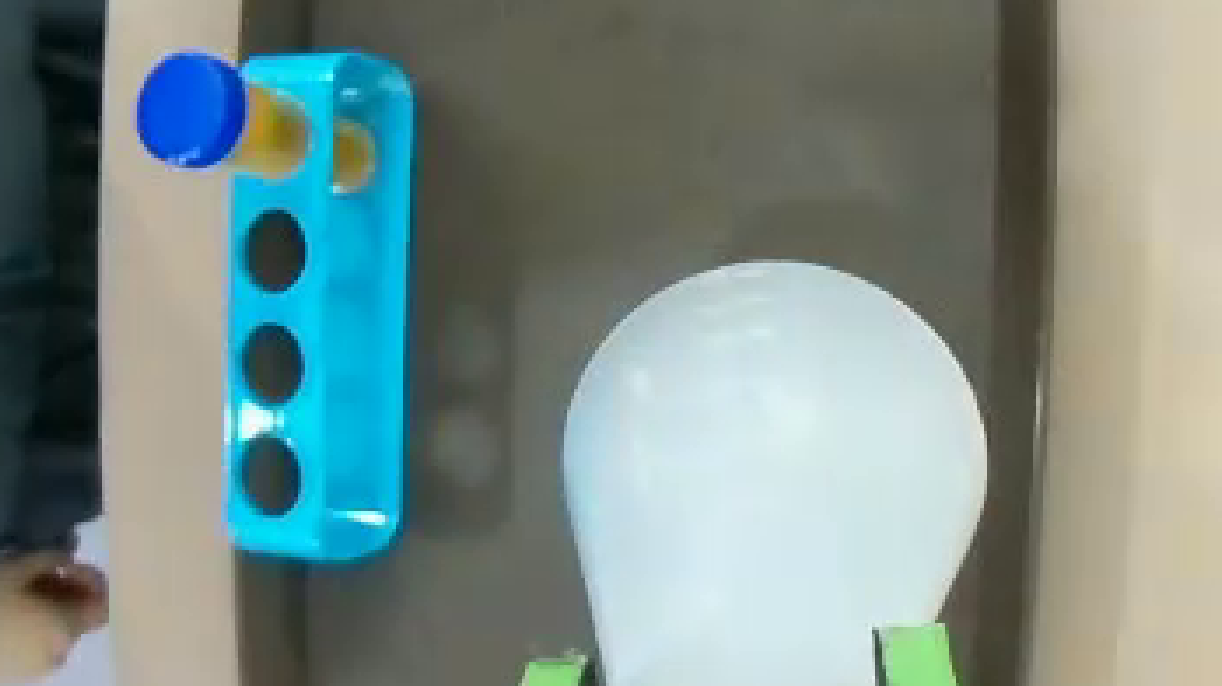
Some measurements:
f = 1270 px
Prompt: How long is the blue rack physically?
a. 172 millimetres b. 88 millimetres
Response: a

